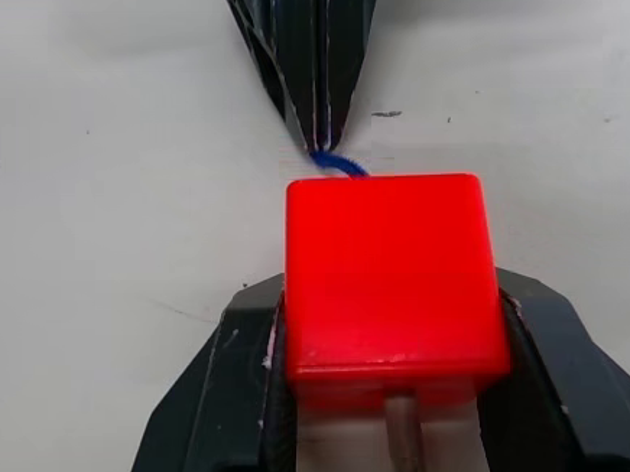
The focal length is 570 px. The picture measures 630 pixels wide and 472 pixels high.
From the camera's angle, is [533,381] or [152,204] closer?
[533,381]

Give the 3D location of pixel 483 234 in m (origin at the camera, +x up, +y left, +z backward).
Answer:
(0.000, -0.024, -0.080)

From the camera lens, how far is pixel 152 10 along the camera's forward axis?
139 millimetres

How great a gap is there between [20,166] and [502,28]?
0.369 ft

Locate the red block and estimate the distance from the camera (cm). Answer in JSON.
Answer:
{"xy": [390, 270], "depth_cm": 7.7}

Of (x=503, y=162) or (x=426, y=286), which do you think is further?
(x=503, y=162)

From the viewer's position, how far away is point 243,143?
0.394ft

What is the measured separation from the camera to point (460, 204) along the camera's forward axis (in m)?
0.082

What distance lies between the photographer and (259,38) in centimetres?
11.0

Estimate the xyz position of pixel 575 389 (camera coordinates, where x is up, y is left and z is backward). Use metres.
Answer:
(-0.017, -0.029, -0.061)

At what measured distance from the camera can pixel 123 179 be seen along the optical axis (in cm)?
11.8

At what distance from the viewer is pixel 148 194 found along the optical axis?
11.6 cm

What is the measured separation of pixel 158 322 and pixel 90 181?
36 mm

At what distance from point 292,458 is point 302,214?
0.112 feet

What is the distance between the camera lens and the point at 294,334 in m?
0.074

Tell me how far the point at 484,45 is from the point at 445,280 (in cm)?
7.7

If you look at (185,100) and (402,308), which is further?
(185,100)

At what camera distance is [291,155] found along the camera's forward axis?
0.389 feet
